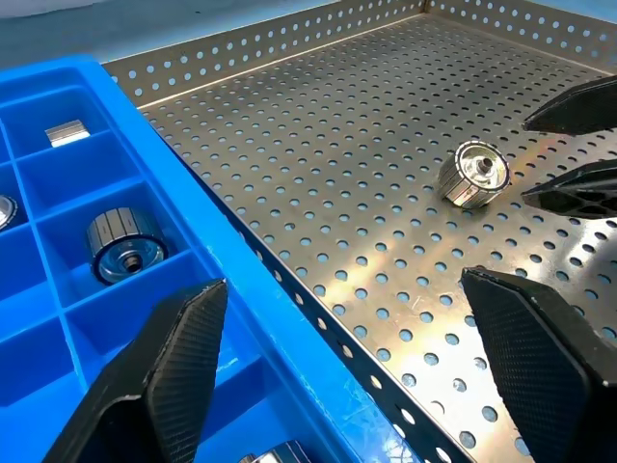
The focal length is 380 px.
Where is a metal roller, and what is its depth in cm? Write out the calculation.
Position in the image: (474, 174)
Opposite edges: (451, 201), (498, 151)
Size in pixels = sqrt((498 - 451)^2 + (201 - 151)^2) = 69 px
True size ≈ 4.5 cm
Depth = focal length * true size / size in pixels = 380 * 4.5 / 69 = 24.8 cm
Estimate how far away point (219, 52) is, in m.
0.352
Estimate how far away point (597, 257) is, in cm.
22.0
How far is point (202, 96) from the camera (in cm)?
34.5
